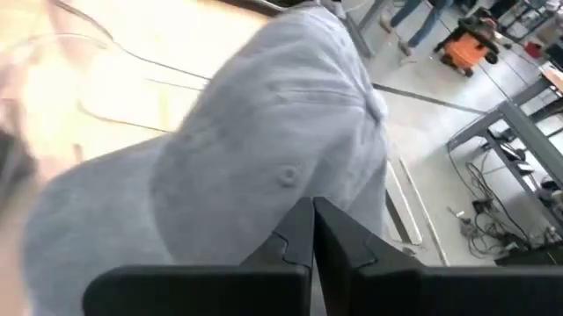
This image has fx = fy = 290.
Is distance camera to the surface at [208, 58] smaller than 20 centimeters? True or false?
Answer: False
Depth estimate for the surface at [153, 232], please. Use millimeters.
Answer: I'd say 143 millimeters.
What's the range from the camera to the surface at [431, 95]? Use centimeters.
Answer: Its depth is about 265.6 centimeters.
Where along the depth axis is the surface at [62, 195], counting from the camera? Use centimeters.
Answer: It's about 15.5 centimeters away.
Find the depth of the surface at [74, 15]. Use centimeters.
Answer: Maybe 29.7 centimeters.
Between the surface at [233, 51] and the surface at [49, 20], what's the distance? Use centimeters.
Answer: It's about 19.6 centimeters.
